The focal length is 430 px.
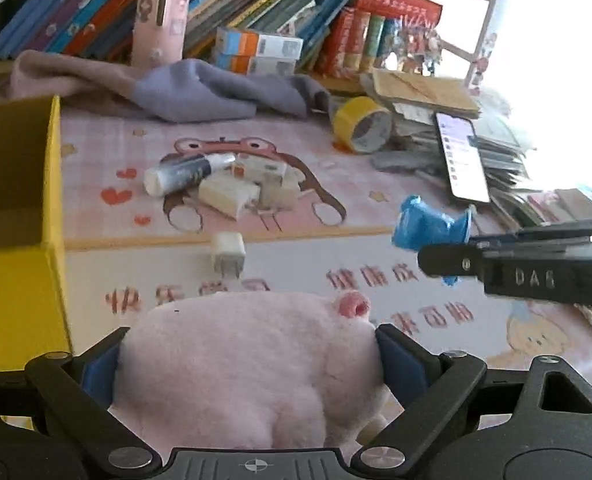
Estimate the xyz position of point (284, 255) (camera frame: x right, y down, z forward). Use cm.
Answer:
(-1.1, 1.5, 41.2)

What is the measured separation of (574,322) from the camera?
438 millimetres

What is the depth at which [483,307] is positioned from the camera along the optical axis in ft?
1.385

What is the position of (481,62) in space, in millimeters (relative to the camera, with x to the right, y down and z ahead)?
(399, -369, 794)

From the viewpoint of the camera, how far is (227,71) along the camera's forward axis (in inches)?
24.60

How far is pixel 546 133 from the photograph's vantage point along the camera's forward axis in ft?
3.800

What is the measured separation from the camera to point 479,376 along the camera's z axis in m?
0.087

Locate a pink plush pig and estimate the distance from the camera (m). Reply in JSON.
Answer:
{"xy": [250, 365], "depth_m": 0.113}

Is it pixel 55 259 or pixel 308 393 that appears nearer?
pixel 308 393

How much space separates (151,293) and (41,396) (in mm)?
267

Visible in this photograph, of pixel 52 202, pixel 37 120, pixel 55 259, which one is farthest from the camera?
pixel 37 120

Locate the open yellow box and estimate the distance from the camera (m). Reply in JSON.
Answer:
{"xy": [49, 199], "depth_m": 0.208}

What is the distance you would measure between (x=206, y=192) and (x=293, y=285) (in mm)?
137

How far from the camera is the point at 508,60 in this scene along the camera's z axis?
1169mm

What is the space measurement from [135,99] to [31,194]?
243 mm

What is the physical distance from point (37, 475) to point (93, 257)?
1.072 feet

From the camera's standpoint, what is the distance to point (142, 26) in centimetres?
57.9

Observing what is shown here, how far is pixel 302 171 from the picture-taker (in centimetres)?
55.5

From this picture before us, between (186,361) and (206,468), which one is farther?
(186,361)
